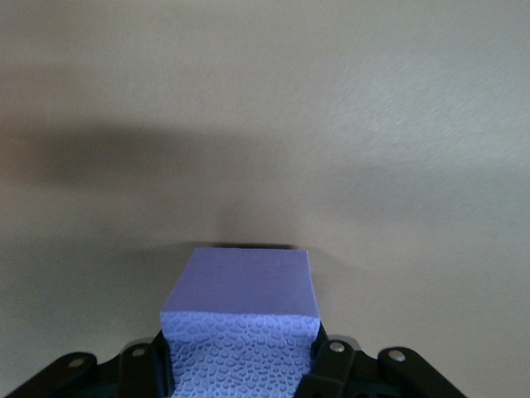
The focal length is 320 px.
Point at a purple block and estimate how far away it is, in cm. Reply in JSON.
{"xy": [240, 317], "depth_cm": 11.7}
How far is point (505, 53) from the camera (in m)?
0.163
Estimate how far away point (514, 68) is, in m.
0.164
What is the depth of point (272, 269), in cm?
15.1
